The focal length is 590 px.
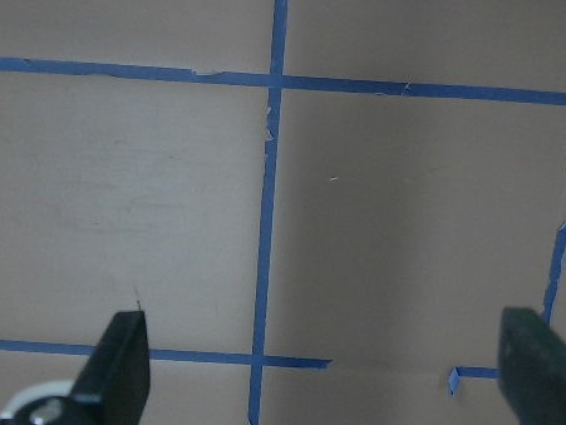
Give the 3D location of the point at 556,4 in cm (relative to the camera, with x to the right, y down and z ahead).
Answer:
(20.1, -15.3, 42.4)

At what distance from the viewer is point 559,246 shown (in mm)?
478

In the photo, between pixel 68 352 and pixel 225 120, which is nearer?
pixel 225 120

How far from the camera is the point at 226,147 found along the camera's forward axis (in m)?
0.454

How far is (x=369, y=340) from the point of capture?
50.2 centimetres

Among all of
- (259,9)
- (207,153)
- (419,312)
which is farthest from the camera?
(419,312)

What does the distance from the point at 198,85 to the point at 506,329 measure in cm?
34.5

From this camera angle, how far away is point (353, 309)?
0.494 meters

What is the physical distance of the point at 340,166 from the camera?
45.9 centimetres

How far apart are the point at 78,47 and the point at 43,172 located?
102 millimetres

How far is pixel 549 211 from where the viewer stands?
47.0 cm

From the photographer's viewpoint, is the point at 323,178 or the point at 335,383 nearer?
the point at 323,178

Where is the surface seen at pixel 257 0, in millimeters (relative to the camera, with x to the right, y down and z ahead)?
(-18, -156, 423)

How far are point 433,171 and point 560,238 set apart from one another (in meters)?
0.120

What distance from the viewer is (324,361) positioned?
50.8 cm

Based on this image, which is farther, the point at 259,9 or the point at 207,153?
the point at 207,153

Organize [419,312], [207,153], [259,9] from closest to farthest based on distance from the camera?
[259,9] < [207,153] < [419,312]

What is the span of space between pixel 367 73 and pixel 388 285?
0.570 ft

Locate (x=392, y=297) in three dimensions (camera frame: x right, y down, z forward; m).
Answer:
(0.090, 0.070, 0.491)

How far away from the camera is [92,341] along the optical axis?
50.1 cm

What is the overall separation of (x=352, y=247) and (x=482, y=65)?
17.3 cm

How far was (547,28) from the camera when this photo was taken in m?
0.429

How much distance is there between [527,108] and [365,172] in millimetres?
132
